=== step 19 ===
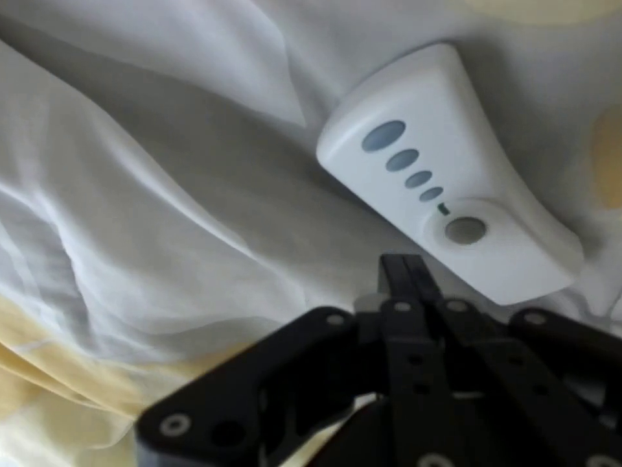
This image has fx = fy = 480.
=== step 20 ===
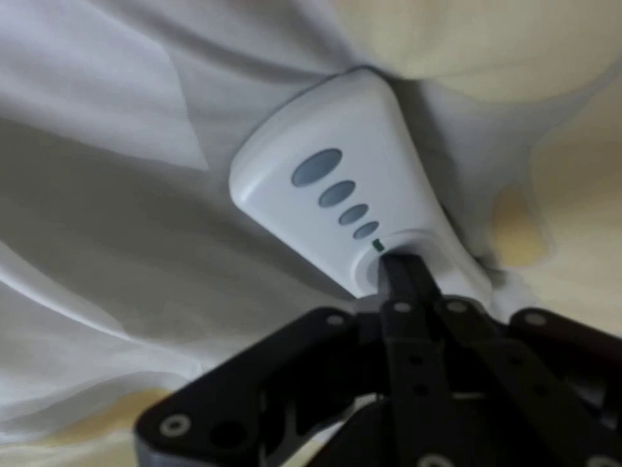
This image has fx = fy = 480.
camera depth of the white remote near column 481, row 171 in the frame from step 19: 17.1 cm
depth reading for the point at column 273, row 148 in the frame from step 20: 13.1 cm
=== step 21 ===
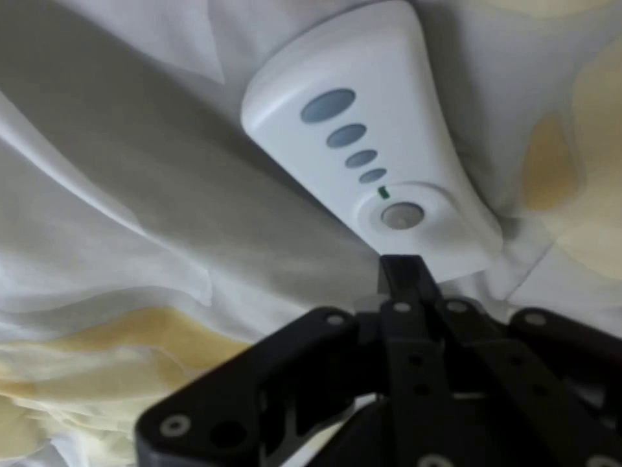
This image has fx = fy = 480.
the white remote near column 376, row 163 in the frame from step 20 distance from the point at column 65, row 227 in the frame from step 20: 10.3 cm
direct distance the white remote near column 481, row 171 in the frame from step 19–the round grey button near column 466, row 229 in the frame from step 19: 2.6 cm
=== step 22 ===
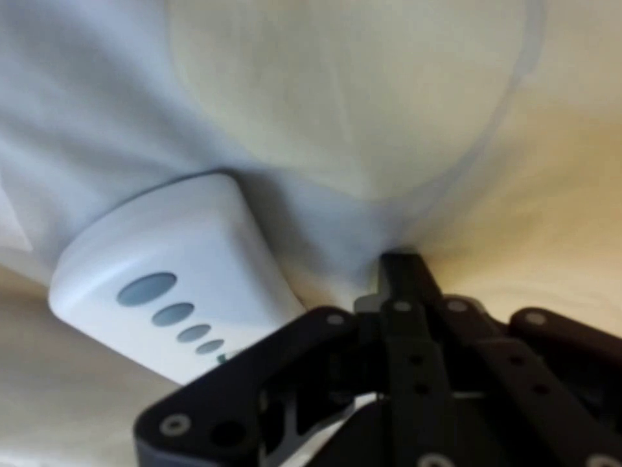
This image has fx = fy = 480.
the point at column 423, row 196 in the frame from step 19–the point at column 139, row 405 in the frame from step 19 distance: 18.6 cm
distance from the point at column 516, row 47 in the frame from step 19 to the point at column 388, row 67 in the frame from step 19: 4.3 cm
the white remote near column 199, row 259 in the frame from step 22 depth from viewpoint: 12.4 cm
